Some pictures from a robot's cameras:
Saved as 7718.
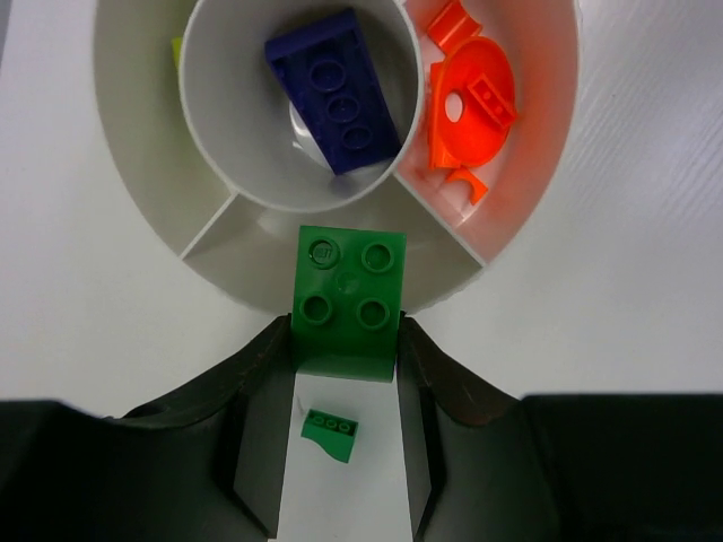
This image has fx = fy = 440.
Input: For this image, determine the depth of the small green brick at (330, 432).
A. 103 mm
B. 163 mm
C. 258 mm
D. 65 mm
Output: C
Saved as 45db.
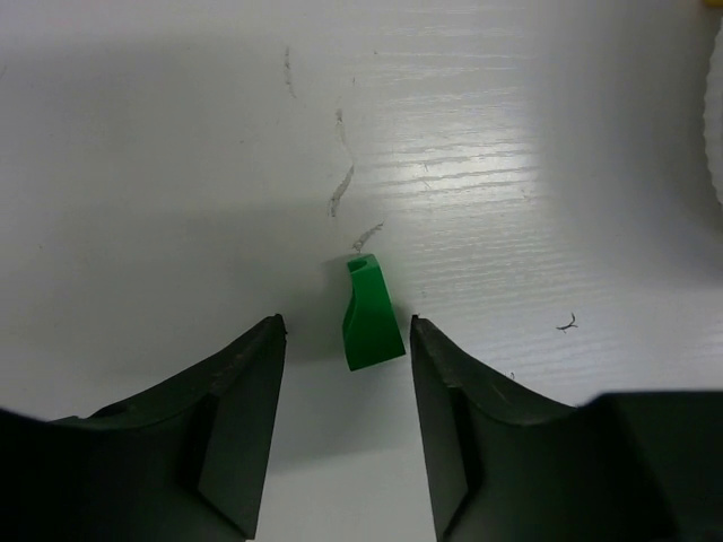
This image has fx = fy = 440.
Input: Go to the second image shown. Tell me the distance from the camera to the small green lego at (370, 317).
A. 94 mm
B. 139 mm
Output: B
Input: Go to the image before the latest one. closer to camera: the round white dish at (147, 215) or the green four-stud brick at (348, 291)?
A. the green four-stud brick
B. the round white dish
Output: A
